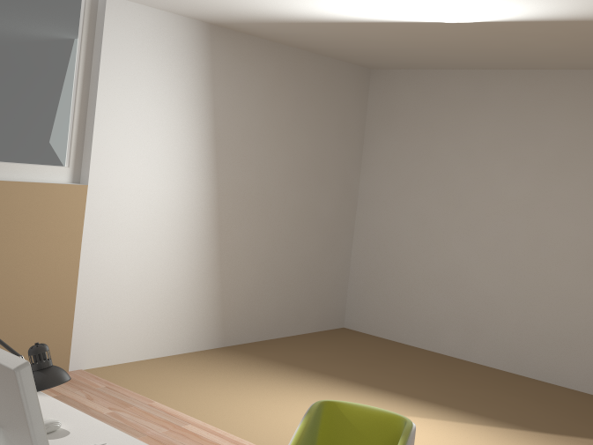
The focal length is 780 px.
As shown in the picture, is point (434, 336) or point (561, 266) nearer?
point (561, 266)

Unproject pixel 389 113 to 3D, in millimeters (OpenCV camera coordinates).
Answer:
(914, -1084, 7659)

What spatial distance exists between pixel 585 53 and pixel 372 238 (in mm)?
2850

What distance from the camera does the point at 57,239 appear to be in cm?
519

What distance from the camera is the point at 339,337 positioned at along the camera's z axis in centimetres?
748

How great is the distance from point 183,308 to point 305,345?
4.36ft

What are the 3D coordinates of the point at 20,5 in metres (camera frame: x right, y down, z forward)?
(-1.77, -1.39, 4.85)

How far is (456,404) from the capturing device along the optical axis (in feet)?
18.8

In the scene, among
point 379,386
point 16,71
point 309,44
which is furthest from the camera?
point 309,44

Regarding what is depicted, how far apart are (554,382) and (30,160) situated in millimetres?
4562

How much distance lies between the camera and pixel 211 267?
20.9ft

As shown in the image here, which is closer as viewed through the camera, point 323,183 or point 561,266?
point 561,266

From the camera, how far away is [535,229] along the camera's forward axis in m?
6.74

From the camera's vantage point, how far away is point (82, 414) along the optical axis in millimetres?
2620

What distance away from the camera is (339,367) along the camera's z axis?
6408 millimetres

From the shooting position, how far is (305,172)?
7168 mm

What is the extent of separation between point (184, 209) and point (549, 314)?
125 inches

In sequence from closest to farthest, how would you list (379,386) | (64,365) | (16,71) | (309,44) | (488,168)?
(16,71) → (64,365) → (379,386) → (309,44) → (488,168)

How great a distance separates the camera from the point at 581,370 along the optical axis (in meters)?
6.51

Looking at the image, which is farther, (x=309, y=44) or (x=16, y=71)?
(x=309, y=44)

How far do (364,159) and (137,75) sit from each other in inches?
118

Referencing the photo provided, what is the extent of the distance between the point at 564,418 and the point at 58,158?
13.1 feet

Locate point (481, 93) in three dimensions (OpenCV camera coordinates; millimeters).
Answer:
(1678, -1171, 7045)
